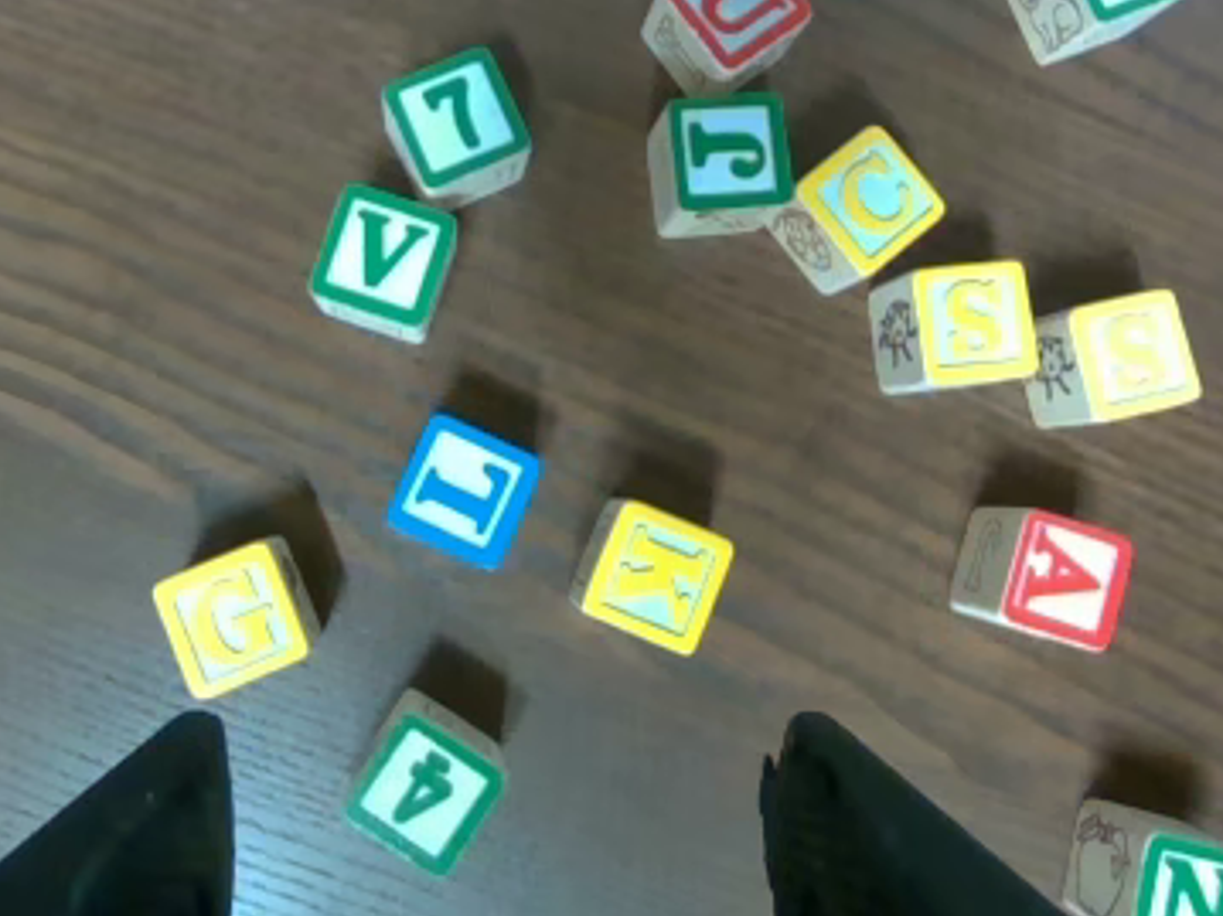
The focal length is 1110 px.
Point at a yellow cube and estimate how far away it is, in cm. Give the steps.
Pixel: (236, 611)
Edges: (171, 645), (301, 593)
Span in pixels = √((301 − 171)² + (645 − 593)²) = 140 px
True span ≈ 3.3 cm
Depth = focal length × true span ÷ span in pixels = 1110 × 3.3 ÷ 140 = 26.2 cm
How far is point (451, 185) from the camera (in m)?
0.282
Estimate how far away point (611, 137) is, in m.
0.313
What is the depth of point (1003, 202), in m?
0.317
